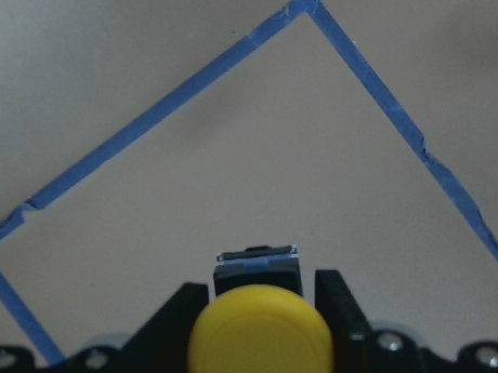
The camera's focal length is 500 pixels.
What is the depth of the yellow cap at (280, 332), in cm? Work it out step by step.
Physical size ≈ 3.6 cm
Edge pixels: (192, 332), (329, 332)
Size in the image = 329 - 192 = 137 px
Distance from the camera = focal length · physical size / size in the image = 500 · 3.6 / 137 = 13.1 cm
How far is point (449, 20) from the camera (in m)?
0.286
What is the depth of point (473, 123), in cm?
28.7
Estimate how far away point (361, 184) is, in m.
0.288
